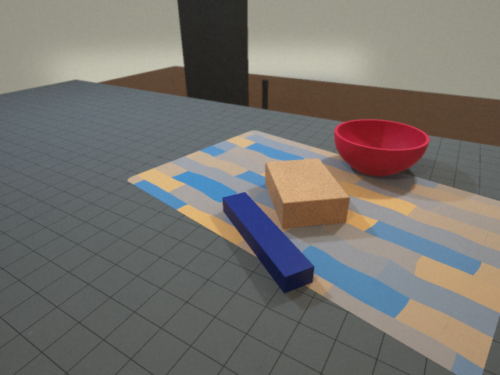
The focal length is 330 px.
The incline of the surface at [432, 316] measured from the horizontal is 0°.
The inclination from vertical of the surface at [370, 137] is 30°.
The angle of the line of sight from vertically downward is 61°.
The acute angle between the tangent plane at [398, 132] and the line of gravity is 11°.
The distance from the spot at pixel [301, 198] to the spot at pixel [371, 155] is 14.6 cm.
